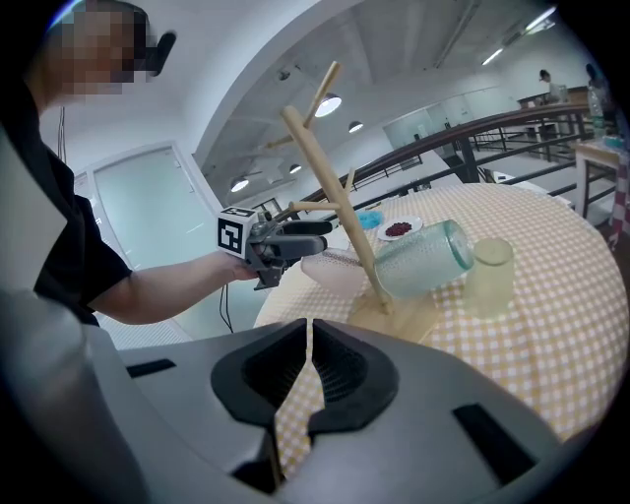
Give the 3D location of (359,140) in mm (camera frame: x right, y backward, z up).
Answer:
(1980, -5193, 4441)

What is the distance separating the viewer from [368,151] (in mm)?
5293

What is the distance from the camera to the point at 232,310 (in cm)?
137.6

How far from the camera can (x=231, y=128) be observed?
2.743m

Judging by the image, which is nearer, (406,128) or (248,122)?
(248,122)

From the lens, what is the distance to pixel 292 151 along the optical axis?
5.439 m

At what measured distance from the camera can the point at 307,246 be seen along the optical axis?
0.213 m

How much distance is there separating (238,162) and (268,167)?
42.54 inches

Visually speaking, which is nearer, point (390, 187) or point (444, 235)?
point (444, 235)

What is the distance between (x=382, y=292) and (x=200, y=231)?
1.662 meters

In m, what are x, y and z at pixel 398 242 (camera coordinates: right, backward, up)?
(0.109, -0.172, 0.007)

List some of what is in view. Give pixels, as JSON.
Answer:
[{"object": "clear ribbed cup", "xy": [423, 257]}, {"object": "pale yellowish cup", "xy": [489, 275]}]

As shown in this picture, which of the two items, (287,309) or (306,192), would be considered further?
(306,192)

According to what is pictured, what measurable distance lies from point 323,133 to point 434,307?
6745 millimetres

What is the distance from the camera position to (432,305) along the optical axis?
0.647ft

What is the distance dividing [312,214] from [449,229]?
797.6 centimetres

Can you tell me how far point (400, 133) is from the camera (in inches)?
179.15

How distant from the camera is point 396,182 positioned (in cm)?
559.8
